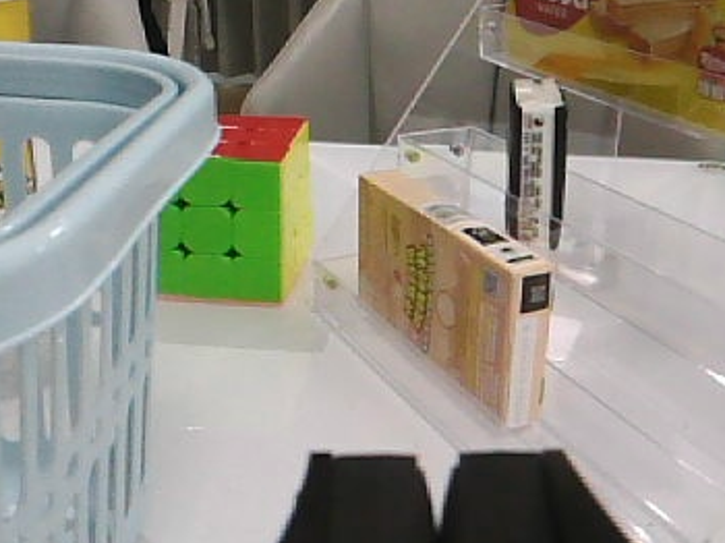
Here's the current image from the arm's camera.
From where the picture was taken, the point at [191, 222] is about 59.4 cm away.
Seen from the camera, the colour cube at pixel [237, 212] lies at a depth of 58.8 cm.
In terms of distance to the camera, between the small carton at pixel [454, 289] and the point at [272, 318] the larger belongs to the point at [272, 318].
